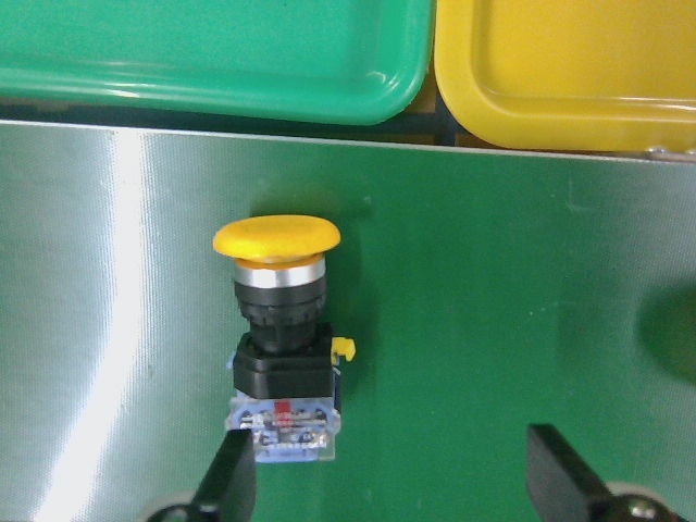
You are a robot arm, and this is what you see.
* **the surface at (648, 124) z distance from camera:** 20.8 centimetres.
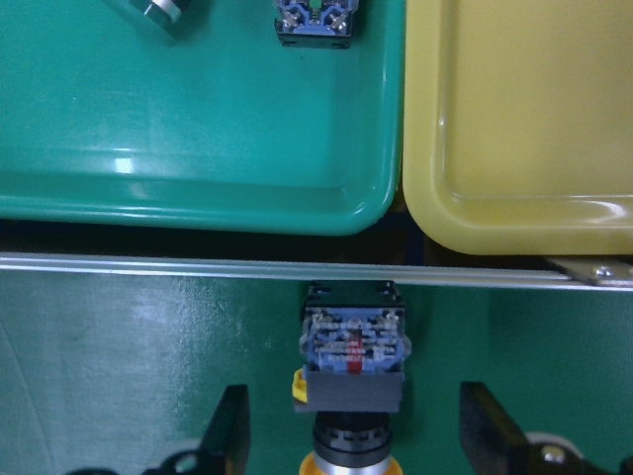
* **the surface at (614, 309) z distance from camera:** 17.7 centimetres.
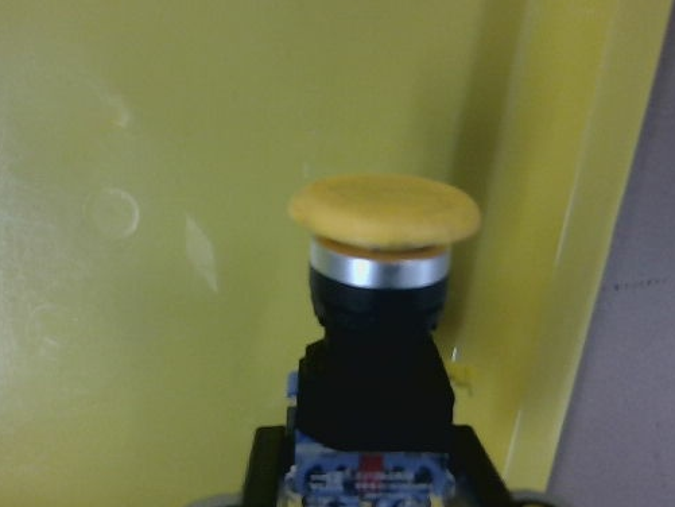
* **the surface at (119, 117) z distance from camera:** 17.6 centimetres.
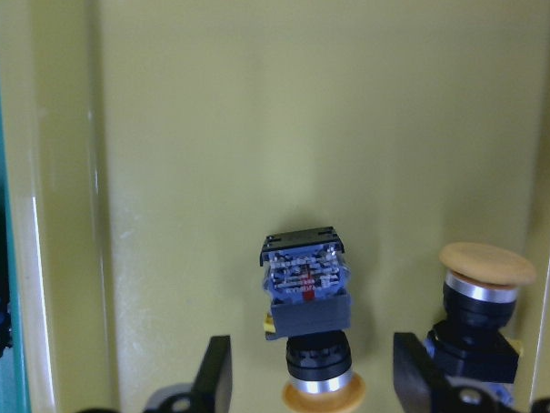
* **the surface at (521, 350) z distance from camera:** 20.5 centimetres.
